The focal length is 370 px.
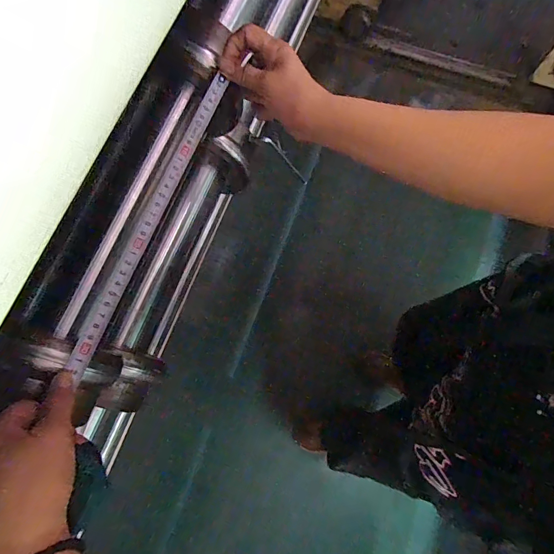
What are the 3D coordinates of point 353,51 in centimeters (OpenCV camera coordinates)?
(29.0, -85.2, 141.4)

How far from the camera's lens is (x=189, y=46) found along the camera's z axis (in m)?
0.37

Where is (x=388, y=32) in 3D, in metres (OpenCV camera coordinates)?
(0.408, -0.896, 1.371)

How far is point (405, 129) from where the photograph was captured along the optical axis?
34.8cm

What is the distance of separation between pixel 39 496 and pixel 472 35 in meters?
1.84

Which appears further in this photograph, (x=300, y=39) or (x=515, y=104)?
(x=515, y=104)

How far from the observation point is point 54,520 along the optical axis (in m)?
0.23

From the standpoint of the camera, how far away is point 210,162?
1.740ft

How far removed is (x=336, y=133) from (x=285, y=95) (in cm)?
6.2

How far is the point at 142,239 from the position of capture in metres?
0.34

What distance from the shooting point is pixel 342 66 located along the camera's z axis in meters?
1.46

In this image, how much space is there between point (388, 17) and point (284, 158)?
3.782 ft

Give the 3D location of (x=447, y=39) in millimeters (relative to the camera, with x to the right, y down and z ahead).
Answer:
(657, -913, 1439)

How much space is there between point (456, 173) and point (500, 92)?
1338 millimetres

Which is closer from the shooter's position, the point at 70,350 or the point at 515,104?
the point at 70,350

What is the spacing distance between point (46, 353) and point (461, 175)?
39.1cm

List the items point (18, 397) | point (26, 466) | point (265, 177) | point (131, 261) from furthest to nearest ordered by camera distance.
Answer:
point (265, 177) → point (131, 261) → point (18, 397) → point (26, 466)

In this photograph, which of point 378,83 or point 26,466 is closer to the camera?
point 26,466

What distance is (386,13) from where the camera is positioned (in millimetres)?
1330

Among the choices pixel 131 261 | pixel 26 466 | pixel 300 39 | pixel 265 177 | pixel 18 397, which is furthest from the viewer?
pixel 300 39

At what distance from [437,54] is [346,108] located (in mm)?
1340

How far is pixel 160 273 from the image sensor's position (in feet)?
1.71

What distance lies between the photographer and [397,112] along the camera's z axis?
1.143 ft
